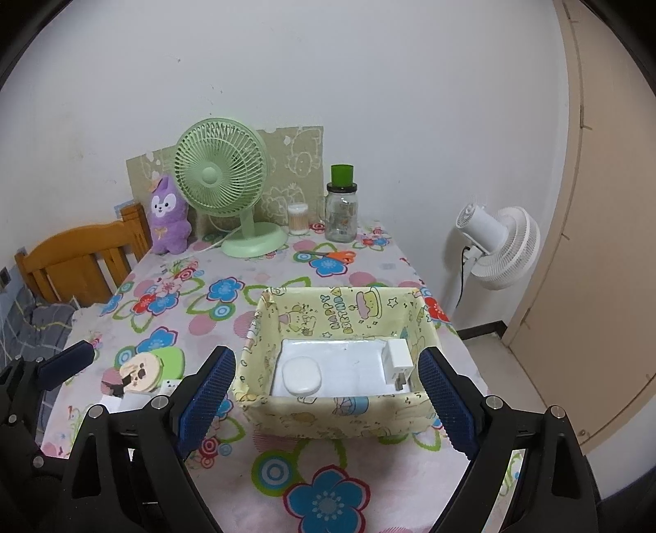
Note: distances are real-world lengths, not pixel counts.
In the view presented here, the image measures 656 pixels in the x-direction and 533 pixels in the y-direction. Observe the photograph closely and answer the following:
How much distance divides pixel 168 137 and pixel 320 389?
2.356ft

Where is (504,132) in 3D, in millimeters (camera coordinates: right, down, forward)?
(624, -519, 604)

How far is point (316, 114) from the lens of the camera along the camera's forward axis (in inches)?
21.95

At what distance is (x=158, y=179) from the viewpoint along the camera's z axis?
57.3 centimetres

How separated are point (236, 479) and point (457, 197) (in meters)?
0.913

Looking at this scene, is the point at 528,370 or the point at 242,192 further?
the point at 528,370

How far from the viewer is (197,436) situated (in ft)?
0.223

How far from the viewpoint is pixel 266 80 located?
0.481 meters

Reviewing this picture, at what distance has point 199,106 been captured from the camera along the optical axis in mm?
488

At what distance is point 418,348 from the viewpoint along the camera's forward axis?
0.266m

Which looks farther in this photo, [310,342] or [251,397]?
[310,342]

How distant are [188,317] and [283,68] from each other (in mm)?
625

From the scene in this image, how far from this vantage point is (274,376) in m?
0.301

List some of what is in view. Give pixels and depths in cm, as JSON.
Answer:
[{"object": "white charger plug", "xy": [397, 361], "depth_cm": 27.7}, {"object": "white oval case", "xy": [302, 375], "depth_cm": 28.8}, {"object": "yellow cartoon-print box", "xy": [340, 308], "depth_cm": 31.6}, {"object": "white floor fan", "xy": [500, 246], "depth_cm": 62.3}]

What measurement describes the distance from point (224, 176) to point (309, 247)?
0.867 feet

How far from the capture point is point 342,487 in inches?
7.64

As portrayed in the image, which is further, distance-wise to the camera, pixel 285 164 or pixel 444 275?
pixel 444 275

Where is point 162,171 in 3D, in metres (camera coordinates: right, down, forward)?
(-0.471, -0.314, 0.566)
